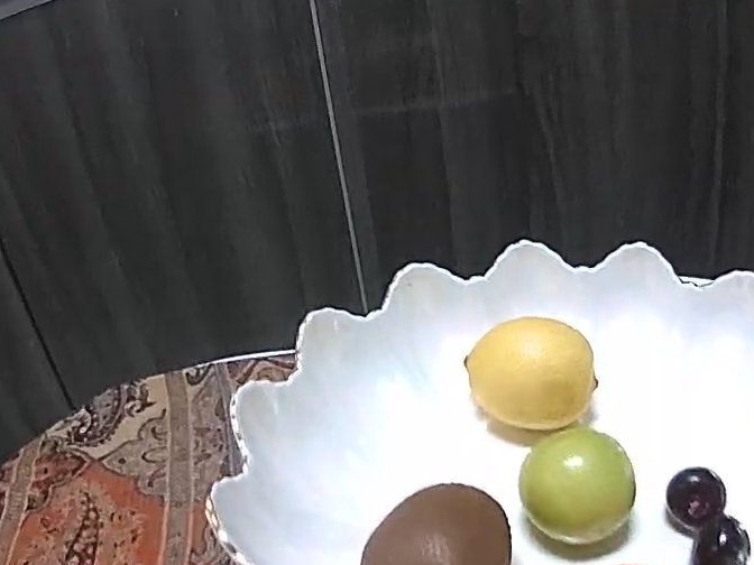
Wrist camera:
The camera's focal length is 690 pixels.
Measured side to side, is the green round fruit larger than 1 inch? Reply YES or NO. YES
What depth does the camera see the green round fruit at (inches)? 10.2 inches
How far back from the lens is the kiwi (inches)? 9.0 inches
